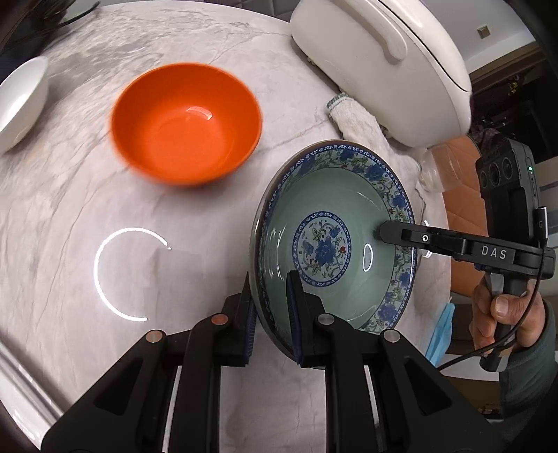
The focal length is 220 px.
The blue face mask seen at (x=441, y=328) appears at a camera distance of 289mm.
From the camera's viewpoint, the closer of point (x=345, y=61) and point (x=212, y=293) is point (x=212, y=293).
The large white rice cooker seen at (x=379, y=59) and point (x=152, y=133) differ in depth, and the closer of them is point (x=152, y=133).
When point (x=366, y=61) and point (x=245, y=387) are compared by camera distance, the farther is point (x=366, y=61).
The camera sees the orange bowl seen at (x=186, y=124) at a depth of 162mm.
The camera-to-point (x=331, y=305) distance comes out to 154mm.
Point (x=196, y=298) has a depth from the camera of 151mm.
